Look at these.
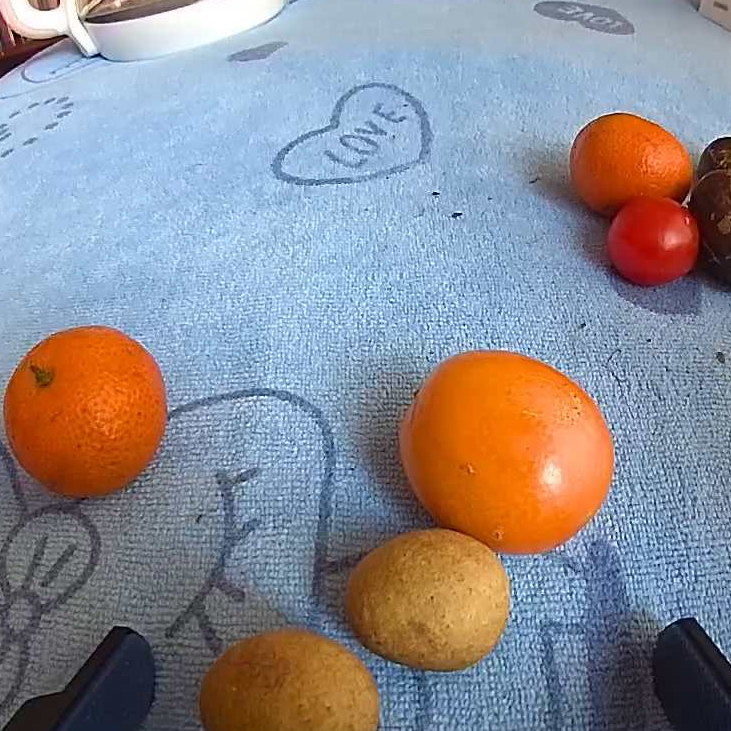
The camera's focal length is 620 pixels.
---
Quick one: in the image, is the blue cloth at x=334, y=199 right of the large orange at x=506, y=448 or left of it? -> Left.
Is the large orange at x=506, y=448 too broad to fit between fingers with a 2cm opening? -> Yes.
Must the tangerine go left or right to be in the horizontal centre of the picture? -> Left.
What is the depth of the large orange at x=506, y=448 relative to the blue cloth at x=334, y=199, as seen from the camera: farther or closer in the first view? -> Closer.
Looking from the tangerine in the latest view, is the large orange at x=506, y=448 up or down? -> Down.
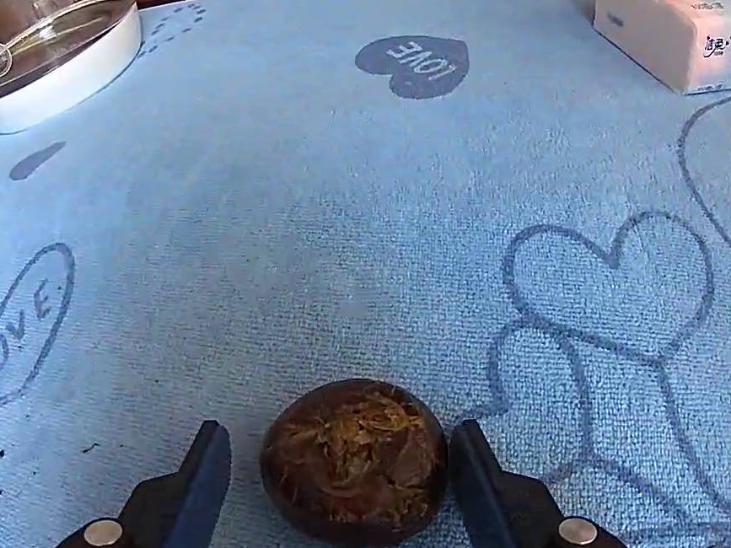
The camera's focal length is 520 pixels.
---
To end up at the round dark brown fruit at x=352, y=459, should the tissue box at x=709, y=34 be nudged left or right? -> Left.
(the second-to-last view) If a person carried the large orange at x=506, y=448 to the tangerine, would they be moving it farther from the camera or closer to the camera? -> Farther.
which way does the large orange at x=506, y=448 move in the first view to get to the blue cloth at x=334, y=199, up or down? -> Up.
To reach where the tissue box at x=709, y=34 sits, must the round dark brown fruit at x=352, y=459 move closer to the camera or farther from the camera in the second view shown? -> Farther.
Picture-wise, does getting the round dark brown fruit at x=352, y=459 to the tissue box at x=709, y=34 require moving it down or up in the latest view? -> Up.
